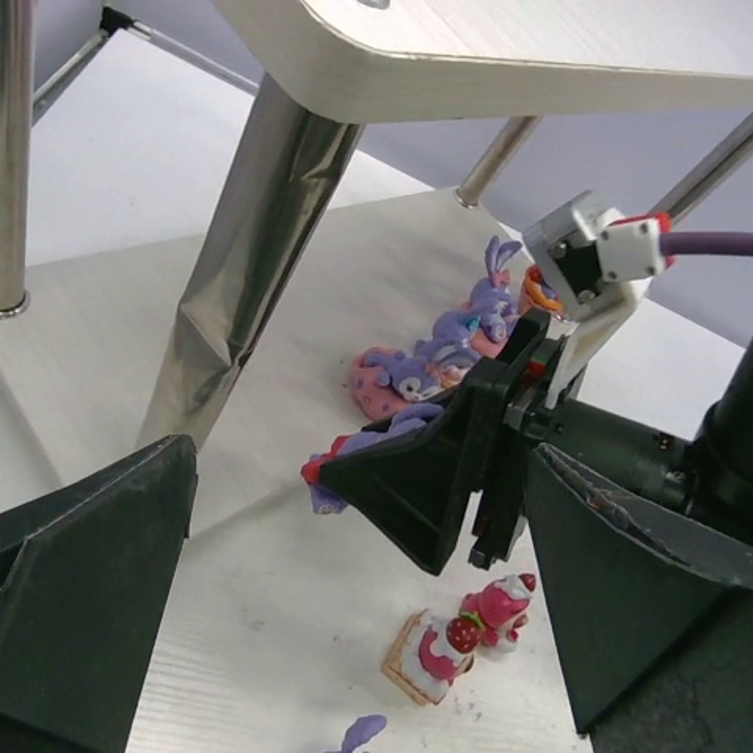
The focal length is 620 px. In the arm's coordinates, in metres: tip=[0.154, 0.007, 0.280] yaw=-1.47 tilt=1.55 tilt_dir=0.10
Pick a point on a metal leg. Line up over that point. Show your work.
Metal leg: at (294, 152)
Spot straight below the gripper: (153, 680)
Gap right in the picture: about -0.037 m, ignoring height (the point only appears right of the landing spot because of the viewpoint)
Gap up in the picture: about 0.044 m
Picture right, in the arm's axes = (cos(yaw), sin(yaw)) = (cos(-1.47), sin(-1.47)) = (0.101, -0.995)
Picture up, in the arm's axes = (-sin(yaw), cos(yaw)) = (0.995, 0.101)
Move = gap right * picture right + gap up * picture up = -0.037 * (0.101, -0.995) + 0.044 * (0.995, 0.101) = (0.040, 0.041) m
New position = tip + move = (0.154, 0.007) + (0.040, 0.041) = (0.194, 0.048) m
Distance to move = sqrt(0.040^2 + 0.041^2) = 0.057 m
Lined up to begin with (within 0.02 m)? 0.057 >= 0.02, so no
